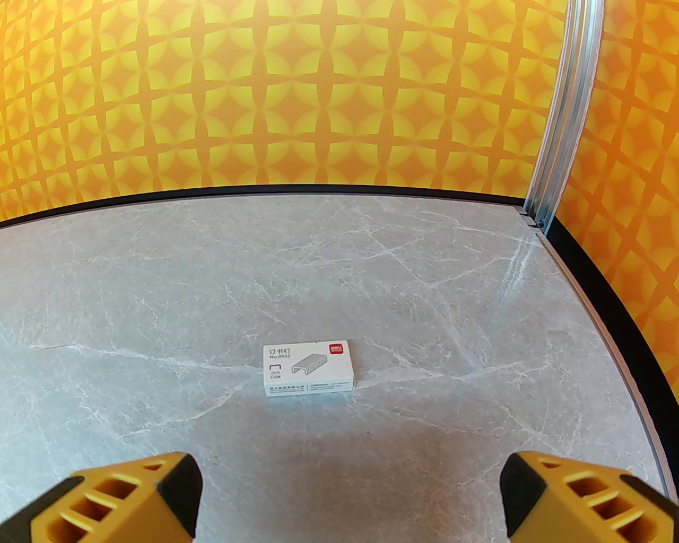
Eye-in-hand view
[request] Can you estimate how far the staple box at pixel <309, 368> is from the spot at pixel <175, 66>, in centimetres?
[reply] Straight line: 37.8 cm.
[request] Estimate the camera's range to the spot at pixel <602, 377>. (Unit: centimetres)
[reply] The camera is 22.5 cm from the spot at pixel <602, 377>.
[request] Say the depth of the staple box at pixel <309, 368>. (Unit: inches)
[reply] Roughly 8.4 in from the viewpoint.
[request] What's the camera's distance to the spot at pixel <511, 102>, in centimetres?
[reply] Estimated at 36.8 cm.
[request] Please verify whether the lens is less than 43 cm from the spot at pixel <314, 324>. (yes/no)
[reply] Yes.
